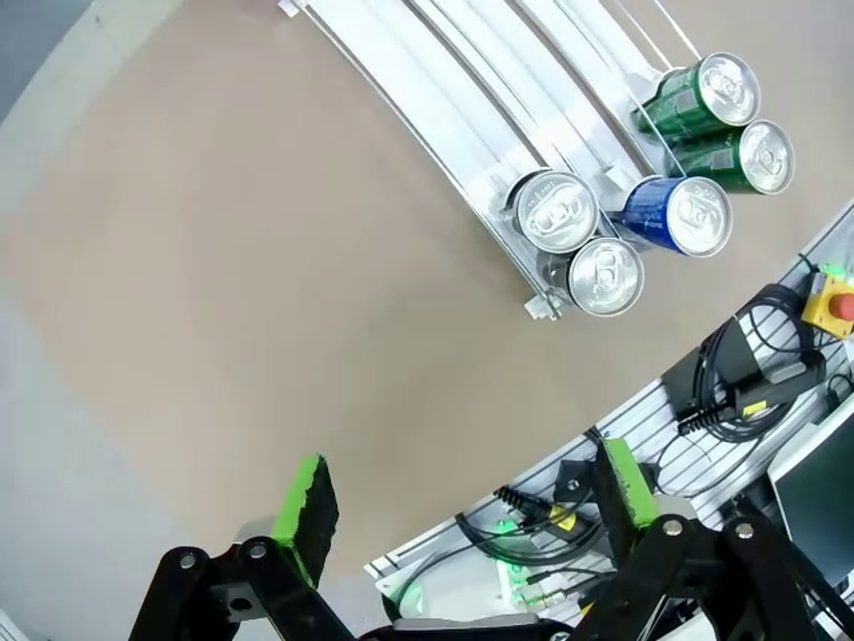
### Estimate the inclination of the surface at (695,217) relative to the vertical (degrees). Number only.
89

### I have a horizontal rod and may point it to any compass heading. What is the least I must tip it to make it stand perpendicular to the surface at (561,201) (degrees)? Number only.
85

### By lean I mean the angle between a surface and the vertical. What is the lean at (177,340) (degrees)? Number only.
90

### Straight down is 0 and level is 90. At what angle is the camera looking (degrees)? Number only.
13

